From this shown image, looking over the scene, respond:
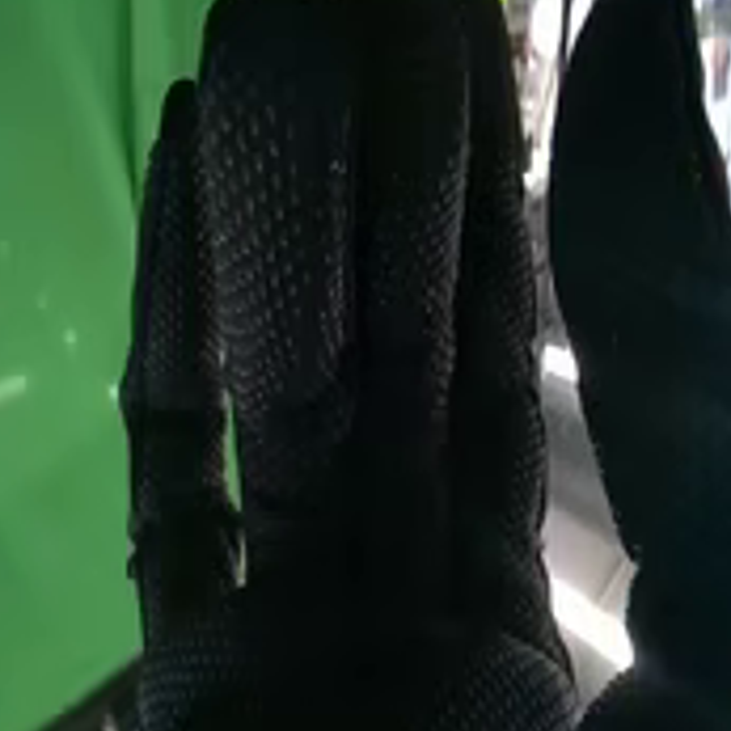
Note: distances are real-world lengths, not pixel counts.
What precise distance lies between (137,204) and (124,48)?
0.722 ft

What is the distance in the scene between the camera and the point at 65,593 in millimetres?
1311

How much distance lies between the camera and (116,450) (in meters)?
1.347

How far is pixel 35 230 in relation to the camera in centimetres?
110.5

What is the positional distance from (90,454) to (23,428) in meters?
0.176

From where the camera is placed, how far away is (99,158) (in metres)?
1.165

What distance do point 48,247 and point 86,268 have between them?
0.301 ft

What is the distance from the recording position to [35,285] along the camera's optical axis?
1126 millimetres

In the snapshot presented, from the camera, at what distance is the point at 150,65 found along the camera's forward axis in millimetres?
1165

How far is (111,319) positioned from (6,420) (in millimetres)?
287

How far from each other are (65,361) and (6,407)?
0.147m

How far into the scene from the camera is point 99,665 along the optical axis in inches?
55.54

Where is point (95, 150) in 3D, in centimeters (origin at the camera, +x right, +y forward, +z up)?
(-68.1, 115.6, 30.5)

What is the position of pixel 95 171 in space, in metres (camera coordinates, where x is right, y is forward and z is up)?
(-0.687, 1.165, 0.278)

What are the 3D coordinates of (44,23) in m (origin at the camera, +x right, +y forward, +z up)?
(-0.737, 1.043, 0.442)

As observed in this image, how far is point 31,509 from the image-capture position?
47.76 inches

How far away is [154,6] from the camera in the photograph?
45.21 inches
